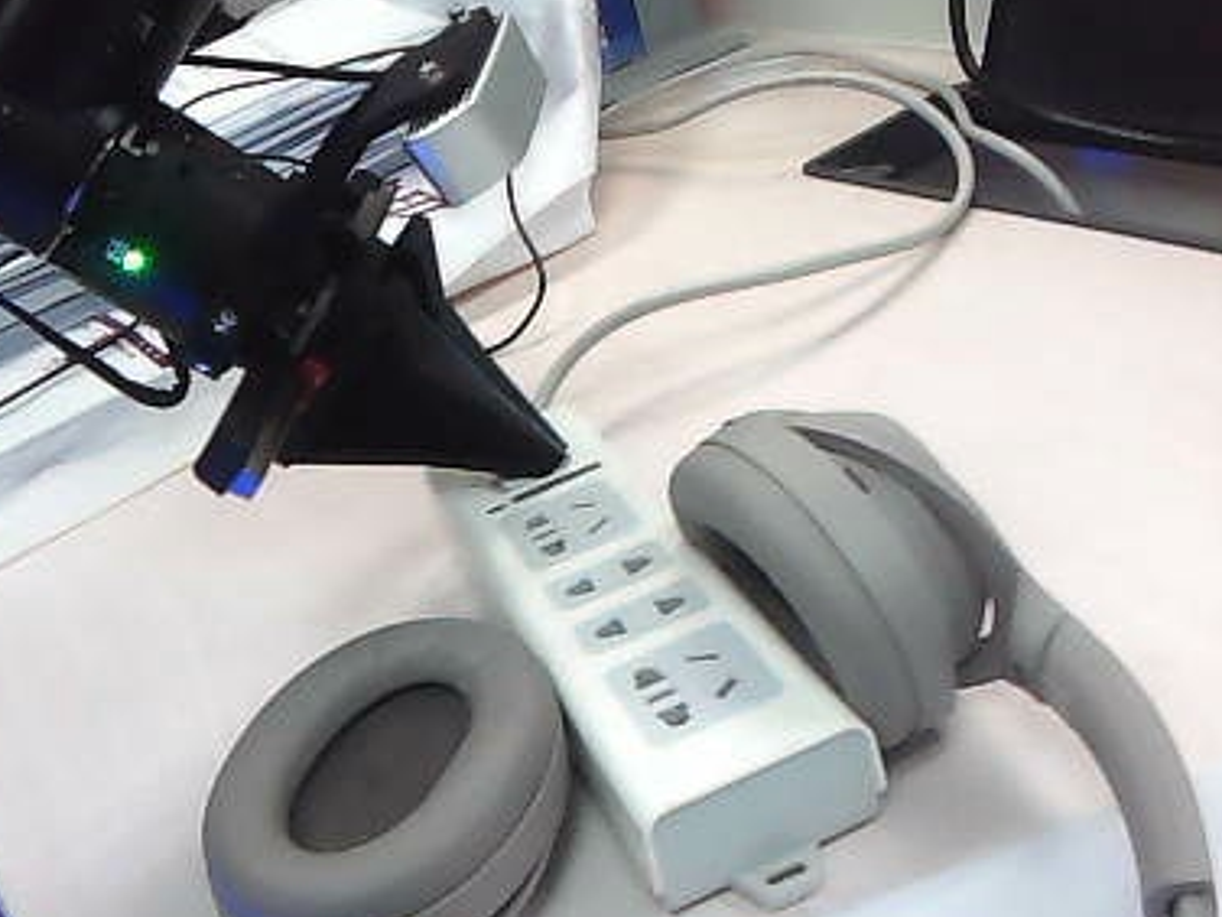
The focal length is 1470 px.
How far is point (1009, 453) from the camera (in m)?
0.46
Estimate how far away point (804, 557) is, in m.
0.33
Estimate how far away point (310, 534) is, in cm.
53.1
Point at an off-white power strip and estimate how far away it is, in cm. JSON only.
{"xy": [729, 765], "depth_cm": 31.9}
